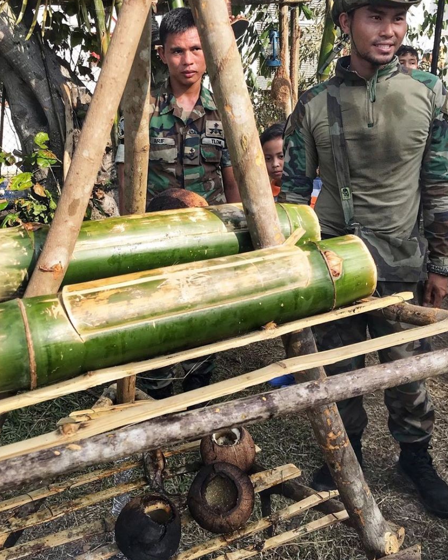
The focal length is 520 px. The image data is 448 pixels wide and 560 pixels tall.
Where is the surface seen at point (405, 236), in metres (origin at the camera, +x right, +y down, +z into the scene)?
(0.90, -0.21, 2.56)

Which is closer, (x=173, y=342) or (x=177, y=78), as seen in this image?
(x=173, y=342)

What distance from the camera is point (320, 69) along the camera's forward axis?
16.2 feet

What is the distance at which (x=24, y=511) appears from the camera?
228 cm

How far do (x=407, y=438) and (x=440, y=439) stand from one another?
0.62 meters

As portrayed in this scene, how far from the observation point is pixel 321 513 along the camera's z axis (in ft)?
8.72

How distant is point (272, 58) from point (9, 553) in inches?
218

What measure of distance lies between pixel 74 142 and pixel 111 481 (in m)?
2.67

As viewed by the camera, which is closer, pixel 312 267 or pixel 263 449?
pixel 312 267

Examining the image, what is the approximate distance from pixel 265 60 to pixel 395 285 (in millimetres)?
4456

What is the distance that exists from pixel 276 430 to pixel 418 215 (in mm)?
1645

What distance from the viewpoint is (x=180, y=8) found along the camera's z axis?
9.52 ft

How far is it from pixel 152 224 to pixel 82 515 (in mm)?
2031

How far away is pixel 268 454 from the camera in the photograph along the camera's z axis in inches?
125

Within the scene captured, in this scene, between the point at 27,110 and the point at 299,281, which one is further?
the point at 27,110

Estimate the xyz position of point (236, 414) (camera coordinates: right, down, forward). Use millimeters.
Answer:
(30, 329, 1281)

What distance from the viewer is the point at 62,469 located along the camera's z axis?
3.57 ft

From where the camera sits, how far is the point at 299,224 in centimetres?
166

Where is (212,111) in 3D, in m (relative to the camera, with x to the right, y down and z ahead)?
(-0.07, -1.02, 3.07)

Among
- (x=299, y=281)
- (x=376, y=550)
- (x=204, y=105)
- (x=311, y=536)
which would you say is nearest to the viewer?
(x=299, y=281)

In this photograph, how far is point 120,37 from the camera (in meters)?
1.31

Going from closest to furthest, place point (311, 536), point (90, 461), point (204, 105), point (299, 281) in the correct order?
1. point (90, 461)
2. point (299, 281)
3. point (311, 536)
4. point (204, 105)

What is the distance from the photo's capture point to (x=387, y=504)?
279 centimetres
